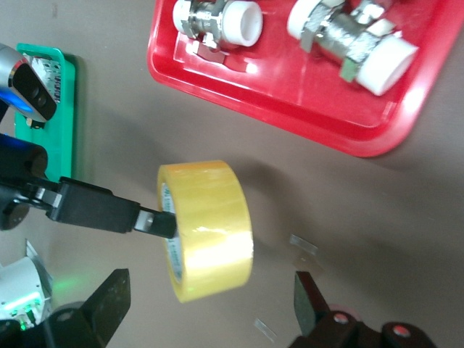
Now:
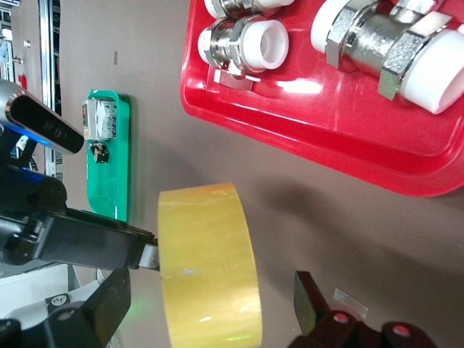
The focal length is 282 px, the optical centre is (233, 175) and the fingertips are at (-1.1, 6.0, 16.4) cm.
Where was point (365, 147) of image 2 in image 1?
[323, 119]
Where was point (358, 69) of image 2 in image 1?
[322, 56]
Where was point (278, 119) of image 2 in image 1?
[249, 92]
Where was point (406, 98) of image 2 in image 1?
[358, 82]
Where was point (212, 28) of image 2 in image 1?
[190, 0]
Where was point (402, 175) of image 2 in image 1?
[351, 141]
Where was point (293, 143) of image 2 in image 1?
[263, 112]
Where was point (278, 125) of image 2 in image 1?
[249, 97]
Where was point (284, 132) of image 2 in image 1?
[254, 103]
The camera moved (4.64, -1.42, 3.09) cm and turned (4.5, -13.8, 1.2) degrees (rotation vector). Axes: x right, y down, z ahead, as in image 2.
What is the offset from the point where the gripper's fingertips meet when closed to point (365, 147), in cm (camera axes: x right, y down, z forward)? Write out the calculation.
Same point in image 1: (323, 119)
Lens distortion: small
With the camera's turn undone = (323, 119) rotated by (-4.5, 13.8, -1.2) degrees = (403, 134)
Parallax in x = 403 - 365 = 38 px
Pixels from centre = 403 - 233 = 170 px
Depth = (focal length · move right - pixels from centre · move ahead) / parallax = (282 · 4.64 - 170 · 3.09) / 38 = (1308.48 - 525.3) / 38 = 783.18 / 38 = 20.6 cm
Right of the camera = (x - centre x) · depth / focal length = (365 - 233) · 20.6 / 282 = 9.6 cm
Down from the camera = (y - centre y) · depth / focal length = (147 - 175) · 20.6 / 282 = -2.0 cm
Offset = (right, down, depth) - fingertips = (9.6, -2.0, 20.6) - (-1.1, 6.0, 16.4) = (10.7, -8.0, 4.2) cm
Between the fingers? no
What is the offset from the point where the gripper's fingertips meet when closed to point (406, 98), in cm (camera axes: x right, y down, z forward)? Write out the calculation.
Same point in image 1: (358, 82)
Lens distortion: small
With the camera's turn undone = (358, 82) rotated by (-4.5, 13.8, -1.2) degrees = (444, 90)
Parallax in x = 444 - 406 = 38 px
Pixels from centre = 444 - 233 = 211 px
Depth = (focal length · move right - pixels from centre · move ahead) / parallax = (282 · 4.64 - 211 · 3.09) / 38 = (1308.48 - 651.99) / 38 = 656.49 / 38 = 17.3 cm
Right of the camera = (x - centre x) · depth / focal length = (406 - 233) · 17.3 / 282 = 10.6 cm
Down from the camera = (y - centre y) · depth / focal length = (98 - 175) · 17.3 / 282 = -4.7 cm
Offset = (right, down, depth) - fingertips = (10.6, -4.7, 17.3) - (-1.1, 6.0, 16.4) = (11.7, -10.7, 0.9) cm
Between the fingers? no
